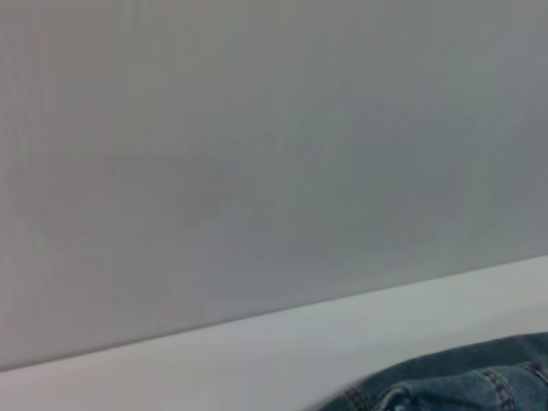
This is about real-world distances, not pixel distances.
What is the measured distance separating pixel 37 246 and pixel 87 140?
0.223 feet

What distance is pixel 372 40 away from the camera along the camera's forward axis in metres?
0.267

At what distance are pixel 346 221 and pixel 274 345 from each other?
0.095 metres

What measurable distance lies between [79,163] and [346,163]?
14.9cm

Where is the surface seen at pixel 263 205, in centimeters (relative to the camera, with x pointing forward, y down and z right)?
(30.7, -0.1, -0.3)

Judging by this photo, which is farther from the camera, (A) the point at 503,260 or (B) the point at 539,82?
(A) the point at 503,260

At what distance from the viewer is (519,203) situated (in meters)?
0.392

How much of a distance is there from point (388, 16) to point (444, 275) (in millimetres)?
226

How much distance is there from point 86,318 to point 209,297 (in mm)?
76

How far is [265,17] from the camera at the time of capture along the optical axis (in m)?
0.245

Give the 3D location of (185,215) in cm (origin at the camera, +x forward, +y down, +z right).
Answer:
(29.3, 0.4, -4.6)

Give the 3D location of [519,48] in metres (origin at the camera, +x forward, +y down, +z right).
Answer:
(0.297, -0.090, 0.142)

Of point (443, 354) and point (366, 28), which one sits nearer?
point (366, 28)

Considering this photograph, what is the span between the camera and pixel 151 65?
0.241m

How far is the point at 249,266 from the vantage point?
1.103 feet

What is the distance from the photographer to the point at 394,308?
15.11 inches

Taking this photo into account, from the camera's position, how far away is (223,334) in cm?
34.9

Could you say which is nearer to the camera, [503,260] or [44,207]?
[44,207]

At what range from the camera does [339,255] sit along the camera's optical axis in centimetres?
35.9

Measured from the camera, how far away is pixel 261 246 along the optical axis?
1.075ft

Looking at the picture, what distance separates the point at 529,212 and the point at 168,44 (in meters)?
0.306
